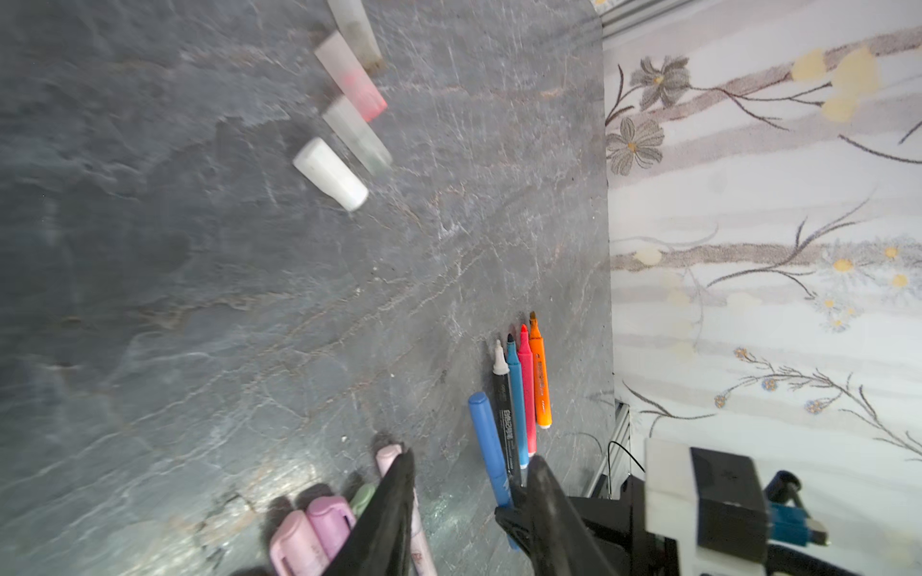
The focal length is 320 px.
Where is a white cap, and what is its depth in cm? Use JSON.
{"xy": [318, 162], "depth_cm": 14.4}
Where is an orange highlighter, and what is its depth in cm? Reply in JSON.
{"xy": [536, 342], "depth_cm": 32.7}
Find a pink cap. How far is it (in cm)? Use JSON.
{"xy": [331, 517], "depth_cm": 15.1}
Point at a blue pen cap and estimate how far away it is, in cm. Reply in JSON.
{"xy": [478, 402], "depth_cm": 19.3}
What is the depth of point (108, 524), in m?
0.10
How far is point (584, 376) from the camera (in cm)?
48.5
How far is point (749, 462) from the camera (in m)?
0.15
